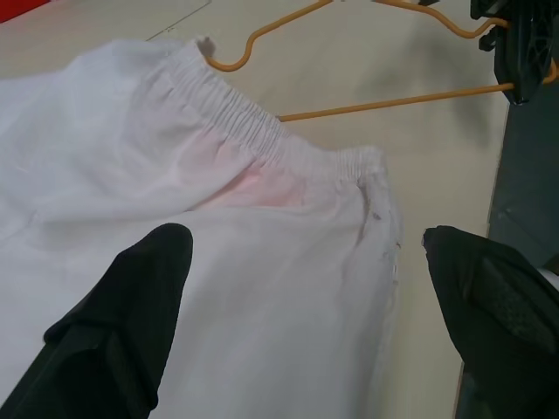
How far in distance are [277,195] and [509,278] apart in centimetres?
15.9

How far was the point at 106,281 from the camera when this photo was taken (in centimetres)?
6.8

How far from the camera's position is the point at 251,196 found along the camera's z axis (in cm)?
21.5

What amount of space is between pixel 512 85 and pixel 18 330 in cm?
31.9

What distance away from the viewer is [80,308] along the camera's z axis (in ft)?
0.20

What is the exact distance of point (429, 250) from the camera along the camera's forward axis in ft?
0.33

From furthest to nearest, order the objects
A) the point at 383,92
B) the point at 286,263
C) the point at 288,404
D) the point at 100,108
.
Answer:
the point at 383,92 → the point at 100,108 → the point at 286,263 → the point at 288,404

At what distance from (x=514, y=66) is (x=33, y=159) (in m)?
0.33

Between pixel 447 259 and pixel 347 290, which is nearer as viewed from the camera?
pixel 447 259

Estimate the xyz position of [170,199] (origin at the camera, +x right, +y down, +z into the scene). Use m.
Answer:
(-0.066, -0.007, 0.210)

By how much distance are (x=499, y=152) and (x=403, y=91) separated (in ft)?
0.33

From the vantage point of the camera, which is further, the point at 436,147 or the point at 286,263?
the point at 436,147

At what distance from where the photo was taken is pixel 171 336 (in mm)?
82

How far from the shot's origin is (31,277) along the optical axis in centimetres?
18.9

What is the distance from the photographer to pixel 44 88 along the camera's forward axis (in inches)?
11.65

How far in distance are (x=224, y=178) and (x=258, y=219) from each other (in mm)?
34

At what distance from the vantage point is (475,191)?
242 millimetres

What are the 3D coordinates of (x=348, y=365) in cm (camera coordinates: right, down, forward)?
(3.3, 7.4, 16.5)

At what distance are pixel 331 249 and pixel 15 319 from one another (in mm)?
172

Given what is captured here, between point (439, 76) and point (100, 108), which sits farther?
point (439, 76)

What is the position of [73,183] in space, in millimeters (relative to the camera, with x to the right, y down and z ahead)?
(-133, -18, 223)

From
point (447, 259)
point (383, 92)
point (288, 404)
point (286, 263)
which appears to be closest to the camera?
point (447, 259)

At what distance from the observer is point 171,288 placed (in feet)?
0.28
